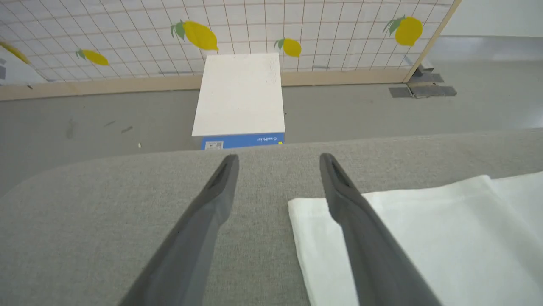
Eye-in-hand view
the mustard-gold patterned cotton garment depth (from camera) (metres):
Not in this picture.
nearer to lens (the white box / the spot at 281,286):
spot at 281,286
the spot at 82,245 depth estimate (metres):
0.179
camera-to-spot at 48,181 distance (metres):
0.224
